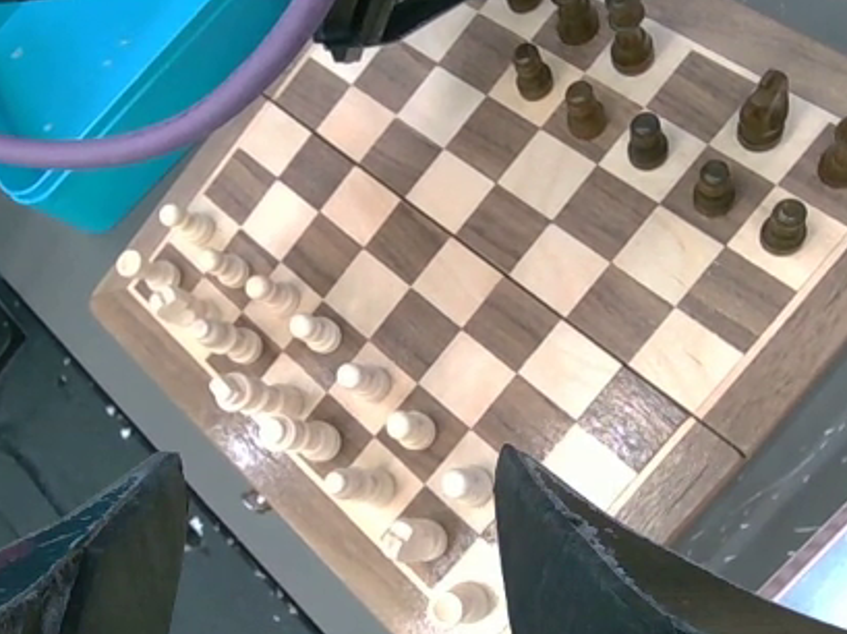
- Which object has the smaller distance to the gripper's fingertips, the dark pawn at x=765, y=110 or the blue tray at x=88, y=65?
1: the dark pawn
2: the blue tray
- 1
- What horizontal direction, left or right, takes the dark pawn to the board at x=549, y=303 in this picture?
1: left
2: right
- 1
- Vertical direction only, in the image: which way is the dark pawn from the board at x=549, y=303, up or down?
1: up
2: down
- 1
